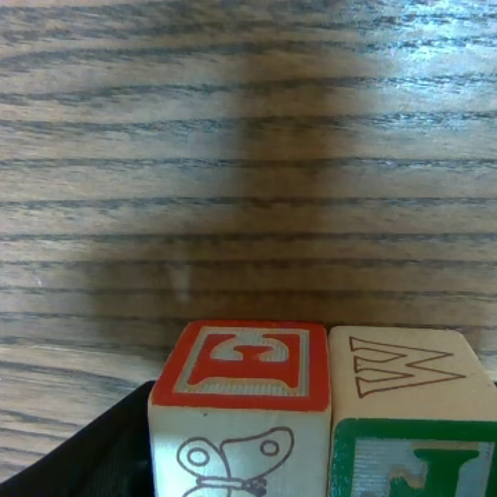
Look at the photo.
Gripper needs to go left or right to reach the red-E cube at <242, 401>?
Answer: Left
